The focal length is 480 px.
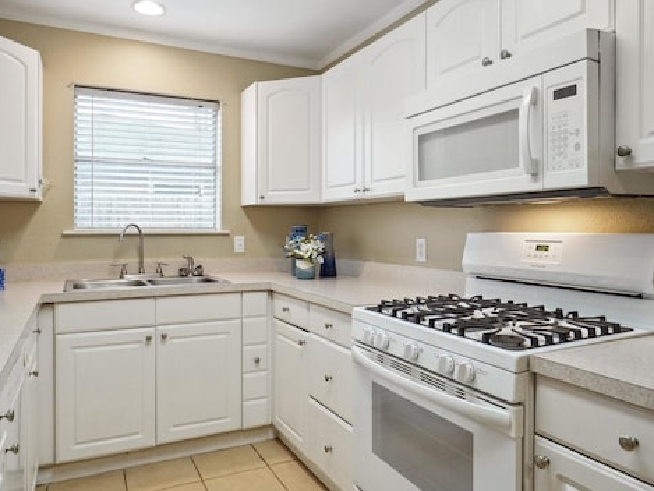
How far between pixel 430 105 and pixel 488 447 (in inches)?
48.0

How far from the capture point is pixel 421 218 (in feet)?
8.31

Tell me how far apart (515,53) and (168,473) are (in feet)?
7.71

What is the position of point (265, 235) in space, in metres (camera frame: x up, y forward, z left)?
(0.07, 3.32, 0.43)

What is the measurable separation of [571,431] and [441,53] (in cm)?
143

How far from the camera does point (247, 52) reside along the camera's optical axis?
318 centimetres

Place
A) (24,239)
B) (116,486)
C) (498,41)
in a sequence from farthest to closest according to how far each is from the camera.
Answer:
(24,239) > (116,486) > (498,41)

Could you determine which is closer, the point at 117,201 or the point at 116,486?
the point at 116,486

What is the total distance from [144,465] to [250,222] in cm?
158

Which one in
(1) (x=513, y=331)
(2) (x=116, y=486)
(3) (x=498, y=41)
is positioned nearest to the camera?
(1) (x=513, y=331)

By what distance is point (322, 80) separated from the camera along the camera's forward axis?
113 inches

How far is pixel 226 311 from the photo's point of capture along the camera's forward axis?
8.29 ft

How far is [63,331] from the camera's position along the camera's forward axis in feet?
7.04

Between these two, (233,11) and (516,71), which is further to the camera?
(233,11)

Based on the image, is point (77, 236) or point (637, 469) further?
point (77, 236)

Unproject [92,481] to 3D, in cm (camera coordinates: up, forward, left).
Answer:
(-112, 224, 111)

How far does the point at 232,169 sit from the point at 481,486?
246 centimetres

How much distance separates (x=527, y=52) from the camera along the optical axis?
1.55 metres

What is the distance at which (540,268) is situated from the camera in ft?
5.77

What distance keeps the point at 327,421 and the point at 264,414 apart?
2.16 ft

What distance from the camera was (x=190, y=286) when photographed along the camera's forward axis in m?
2.42

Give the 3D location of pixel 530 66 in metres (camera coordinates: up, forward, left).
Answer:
(0.55, 1.49, -0.62)

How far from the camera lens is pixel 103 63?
2769 millimetres
